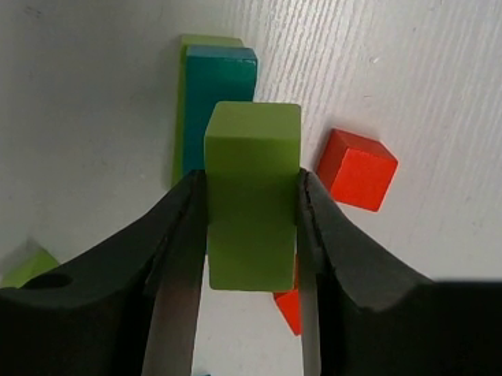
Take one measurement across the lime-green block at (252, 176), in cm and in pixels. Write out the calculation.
Real size ≈ 5.4 cm
Edges: (252, 103), (252, 290)
Size in the image = 290 - 103 = 187 px
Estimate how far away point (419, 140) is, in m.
0.253
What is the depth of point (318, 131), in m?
0.245
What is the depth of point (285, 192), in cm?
14.2
